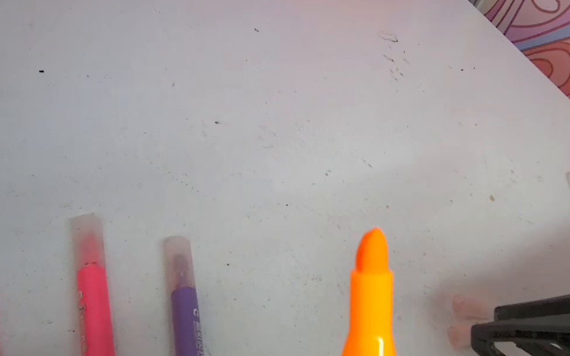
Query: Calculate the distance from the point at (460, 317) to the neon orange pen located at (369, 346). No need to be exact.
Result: ~27 cm.
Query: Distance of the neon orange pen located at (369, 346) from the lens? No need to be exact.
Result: ~7 cm.
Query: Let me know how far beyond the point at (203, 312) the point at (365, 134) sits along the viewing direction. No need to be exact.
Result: ~15 cm.
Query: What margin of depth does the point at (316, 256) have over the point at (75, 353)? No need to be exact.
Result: ~7 cm.
